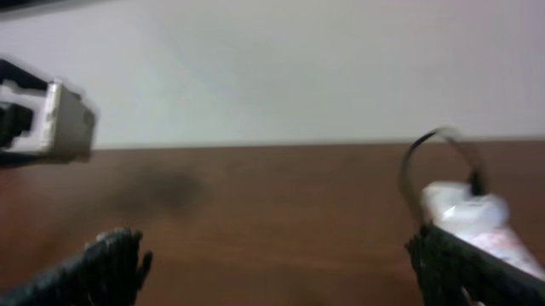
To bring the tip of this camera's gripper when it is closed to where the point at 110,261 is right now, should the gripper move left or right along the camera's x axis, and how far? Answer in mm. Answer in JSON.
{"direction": "left", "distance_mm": 46}

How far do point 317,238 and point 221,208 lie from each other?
0.542 ft

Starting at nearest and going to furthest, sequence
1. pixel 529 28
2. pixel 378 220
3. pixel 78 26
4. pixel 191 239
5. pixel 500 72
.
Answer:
pixel 378 220 < pixel 191 239 < pixel 529 28 < pixel 500 72 < pixel 78 26

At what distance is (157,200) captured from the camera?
494 mm

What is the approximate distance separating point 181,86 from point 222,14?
19.4 cm

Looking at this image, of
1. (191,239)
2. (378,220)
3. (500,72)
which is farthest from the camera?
(500,72)

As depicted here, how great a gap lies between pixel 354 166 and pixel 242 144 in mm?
262

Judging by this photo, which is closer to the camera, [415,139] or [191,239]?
[191,239]

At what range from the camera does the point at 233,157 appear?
0.58 metres

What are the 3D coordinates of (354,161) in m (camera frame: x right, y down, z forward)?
(0.150, 0.018, 0.491)

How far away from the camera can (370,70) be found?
1.772 feet

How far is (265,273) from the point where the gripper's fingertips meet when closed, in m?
0.25

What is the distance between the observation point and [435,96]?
0.54m

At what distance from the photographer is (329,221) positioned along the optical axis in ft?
1.23

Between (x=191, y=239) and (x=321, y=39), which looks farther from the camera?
(x=321, y=39)

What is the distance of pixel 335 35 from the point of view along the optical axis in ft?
1.72

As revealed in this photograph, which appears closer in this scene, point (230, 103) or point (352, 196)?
point (352, 196)

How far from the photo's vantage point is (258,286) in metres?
0.31

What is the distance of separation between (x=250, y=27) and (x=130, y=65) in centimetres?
31.6

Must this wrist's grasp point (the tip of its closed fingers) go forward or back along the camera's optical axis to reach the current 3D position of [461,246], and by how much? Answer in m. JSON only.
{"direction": "back", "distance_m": 0.023}

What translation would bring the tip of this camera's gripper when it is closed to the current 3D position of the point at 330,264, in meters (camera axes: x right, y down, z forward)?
(0.069, 0.094, 0.219)

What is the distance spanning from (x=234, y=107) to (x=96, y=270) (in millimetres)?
592

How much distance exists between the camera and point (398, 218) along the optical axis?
358 millimetres

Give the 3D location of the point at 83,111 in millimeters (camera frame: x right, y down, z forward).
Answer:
(-224, -48, 330)

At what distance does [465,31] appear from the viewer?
473mm

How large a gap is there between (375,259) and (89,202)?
1.696 feet

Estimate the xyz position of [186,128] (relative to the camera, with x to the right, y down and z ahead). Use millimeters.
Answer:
(-213, -59, 710)
